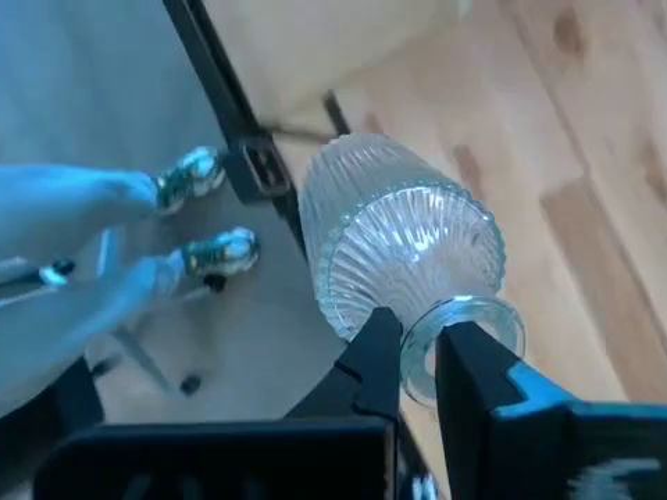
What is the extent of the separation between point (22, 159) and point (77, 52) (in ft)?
1.469

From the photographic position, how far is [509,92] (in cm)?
33.6

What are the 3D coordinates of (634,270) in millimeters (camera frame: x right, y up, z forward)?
(229, -15, 323)

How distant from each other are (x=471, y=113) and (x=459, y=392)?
32.1 centimetres

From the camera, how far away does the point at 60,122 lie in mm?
1580

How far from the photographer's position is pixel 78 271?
1572mm

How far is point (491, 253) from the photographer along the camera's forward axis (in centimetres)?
13.0

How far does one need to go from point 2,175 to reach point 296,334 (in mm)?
848

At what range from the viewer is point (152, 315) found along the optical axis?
1624 mm

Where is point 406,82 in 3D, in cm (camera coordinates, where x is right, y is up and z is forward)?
(6.0, 13.7, 36.4)

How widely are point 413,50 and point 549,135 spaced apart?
12.7cm

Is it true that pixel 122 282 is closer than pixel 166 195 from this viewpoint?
Yes

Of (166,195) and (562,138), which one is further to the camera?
(166,195)

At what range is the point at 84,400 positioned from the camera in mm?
1078

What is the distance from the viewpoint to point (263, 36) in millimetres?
247

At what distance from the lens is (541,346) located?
1.174 feet
